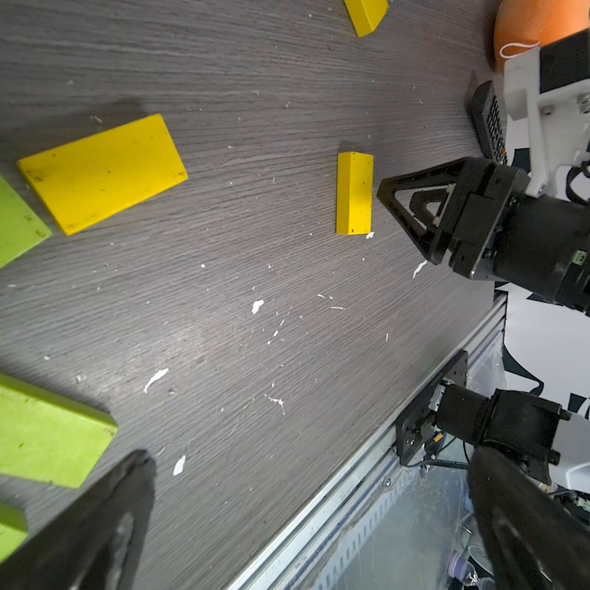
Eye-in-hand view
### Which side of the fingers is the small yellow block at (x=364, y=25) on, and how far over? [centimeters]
Right by 4.5 centimeters.

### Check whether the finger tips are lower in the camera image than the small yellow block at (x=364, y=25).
Yes.

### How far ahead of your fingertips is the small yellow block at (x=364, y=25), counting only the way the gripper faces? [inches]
Approx. 9.6 inches.

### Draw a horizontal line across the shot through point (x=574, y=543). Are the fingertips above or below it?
Above.

